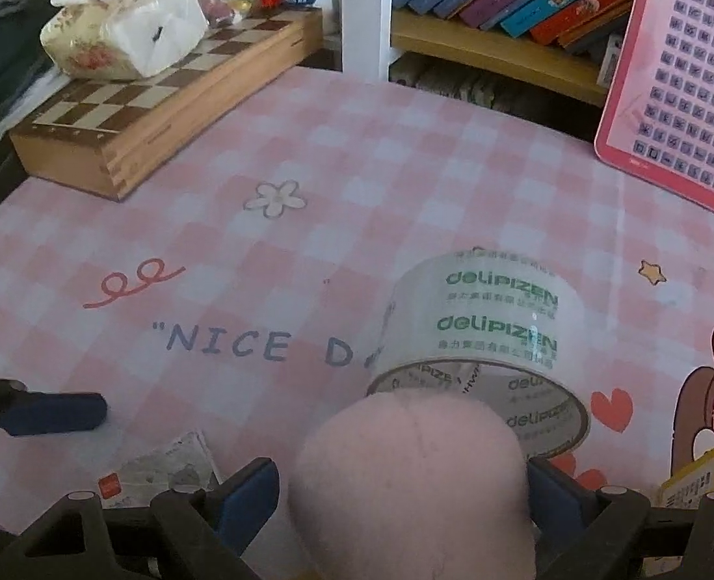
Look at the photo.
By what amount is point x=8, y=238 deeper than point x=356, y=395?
85 millimetres
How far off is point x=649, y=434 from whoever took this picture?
199 millimetres
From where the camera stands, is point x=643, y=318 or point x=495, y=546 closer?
point x=495, y=546
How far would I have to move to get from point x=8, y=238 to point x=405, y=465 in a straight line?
352 millimetres
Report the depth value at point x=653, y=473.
186 millimetres
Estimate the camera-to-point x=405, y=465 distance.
105 millimetres
